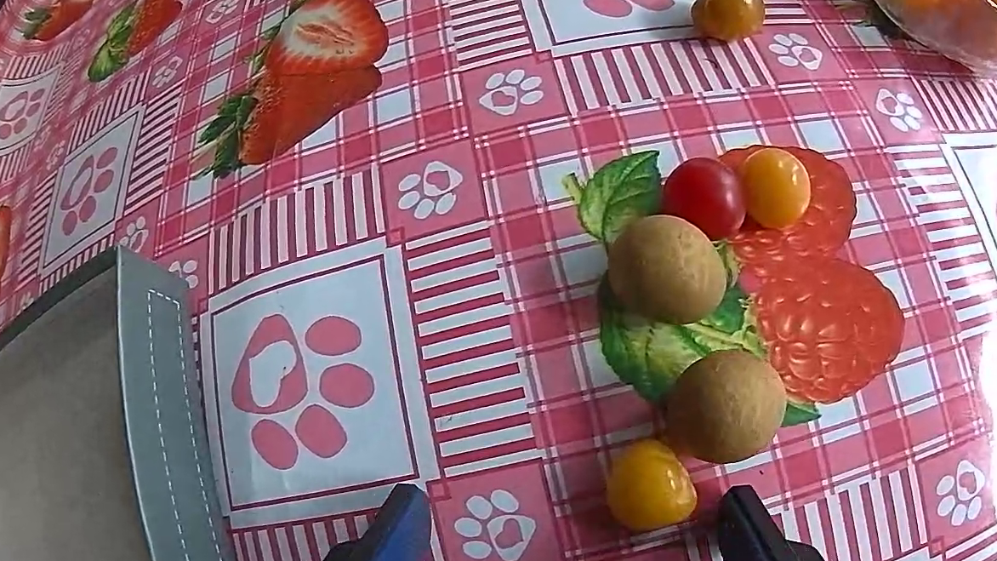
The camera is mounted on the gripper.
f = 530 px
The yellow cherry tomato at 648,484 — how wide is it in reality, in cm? I'd estimate 1.9 centimeters.
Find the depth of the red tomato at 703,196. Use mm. It's about 120 millimeters away.
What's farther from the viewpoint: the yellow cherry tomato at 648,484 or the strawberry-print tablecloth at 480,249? The strawberry-print tablecloth, it's more distant.
